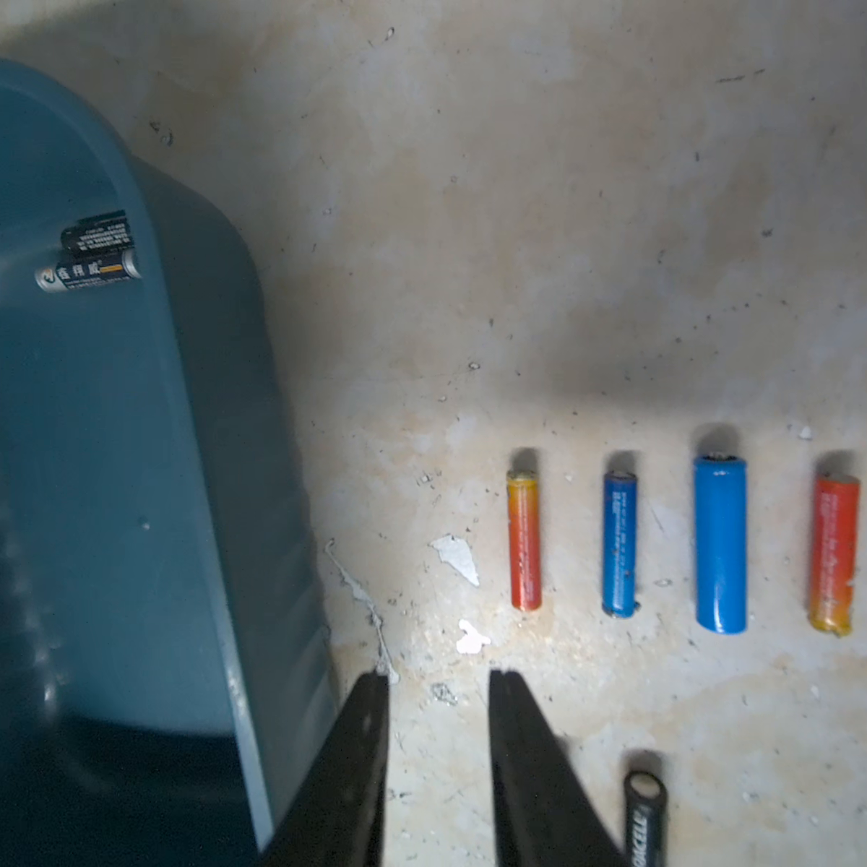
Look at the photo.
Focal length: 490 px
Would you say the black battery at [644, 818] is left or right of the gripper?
right

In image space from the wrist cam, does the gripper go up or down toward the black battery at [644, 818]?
down

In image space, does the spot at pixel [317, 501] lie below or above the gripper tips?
above

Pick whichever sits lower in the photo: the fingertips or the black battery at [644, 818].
the black battery at [644, 818]

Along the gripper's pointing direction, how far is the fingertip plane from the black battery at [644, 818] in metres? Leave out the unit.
0.026

